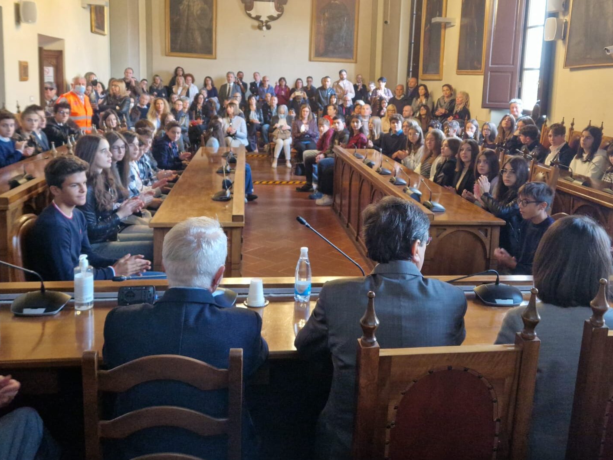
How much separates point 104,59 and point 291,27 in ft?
14.7

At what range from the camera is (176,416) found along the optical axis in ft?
4.99

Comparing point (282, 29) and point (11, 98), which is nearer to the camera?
point (11, 98)

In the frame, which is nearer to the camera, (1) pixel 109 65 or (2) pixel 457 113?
(2) pixel 457 113

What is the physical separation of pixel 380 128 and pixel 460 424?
10356 mm

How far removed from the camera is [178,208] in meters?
4.19

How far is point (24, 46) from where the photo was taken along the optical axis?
913cm

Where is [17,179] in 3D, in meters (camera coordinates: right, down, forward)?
(-1.93, -0.33, 4.47)

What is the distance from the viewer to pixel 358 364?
1.34m

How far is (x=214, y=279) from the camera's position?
6.12ft

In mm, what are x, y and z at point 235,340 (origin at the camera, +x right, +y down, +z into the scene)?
(-184, 288, 1715)

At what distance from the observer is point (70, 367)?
2.19 meters

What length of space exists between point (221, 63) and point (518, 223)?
12.5m

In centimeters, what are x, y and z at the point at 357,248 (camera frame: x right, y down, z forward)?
(48, 18, 607)

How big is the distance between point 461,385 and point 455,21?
470 inches

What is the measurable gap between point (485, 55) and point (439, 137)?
529 centimetres

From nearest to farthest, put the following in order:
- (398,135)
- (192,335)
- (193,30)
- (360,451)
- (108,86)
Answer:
(360,451)
(192,335)
(398,135)
(108,86)
(193,30)

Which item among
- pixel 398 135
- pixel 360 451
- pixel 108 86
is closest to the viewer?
pixel 360 451

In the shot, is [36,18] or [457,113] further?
[457,113]

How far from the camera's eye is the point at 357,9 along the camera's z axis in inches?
620

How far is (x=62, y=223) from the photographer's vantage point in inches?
117

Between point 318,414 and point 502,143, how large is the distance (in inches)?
261

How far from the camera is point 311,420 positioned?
245 cm
